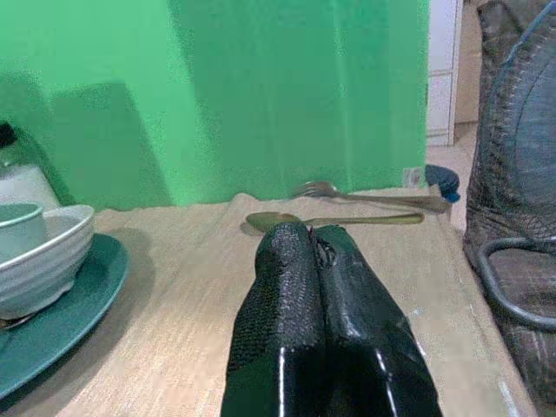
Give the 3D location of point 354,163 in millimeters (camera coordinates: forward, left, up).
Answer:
(408, -89, 57)

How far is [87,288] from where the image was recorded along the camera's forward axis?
34.1 centimetres

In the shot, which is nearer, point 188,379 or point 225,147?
point 188,379

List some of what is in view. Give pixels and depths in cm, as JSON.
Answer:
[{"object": "fork", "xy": [383, 200], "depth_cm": 40.4}]

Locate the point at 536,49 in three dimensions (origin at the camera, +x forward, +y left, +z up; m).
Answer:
(0.491, -0.365, 0.231)

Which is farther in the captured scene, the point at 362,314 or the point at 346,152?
the point at 346,152

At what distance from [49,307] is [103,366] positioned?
0.11m

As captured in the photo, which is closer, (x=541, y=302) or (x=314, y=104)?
(x=314, y=104)

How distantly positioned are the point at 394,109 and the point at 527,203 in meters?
0.37

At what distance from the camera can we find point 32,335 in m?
0.30

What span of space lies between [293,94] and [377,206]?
15.6cm

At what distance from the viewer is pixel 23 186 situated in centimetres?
45.6

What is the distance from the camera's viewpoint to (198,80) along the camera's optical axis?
0.39 meters

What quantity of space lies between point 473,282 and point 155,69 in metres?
0.39

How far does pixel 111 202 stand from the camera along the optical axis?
511mm

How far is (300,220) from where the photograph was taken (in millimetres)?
397

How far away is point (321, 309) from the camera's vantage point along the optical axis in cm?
6.5

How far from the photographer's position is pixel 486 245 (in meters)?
0.68
